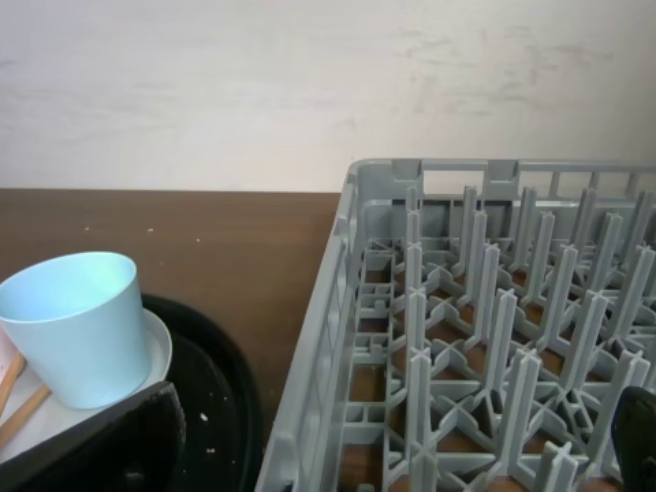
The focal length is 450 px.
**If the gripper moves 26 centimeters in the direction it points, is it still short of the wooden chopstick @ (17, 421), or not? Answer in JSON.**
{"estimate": false}

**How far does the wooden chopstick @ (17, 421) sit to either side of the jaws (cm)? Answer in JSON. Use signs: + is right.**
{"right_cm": -23.3}

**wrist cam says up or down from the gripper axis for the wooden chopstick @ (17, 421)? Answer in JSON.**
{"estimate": "down"}

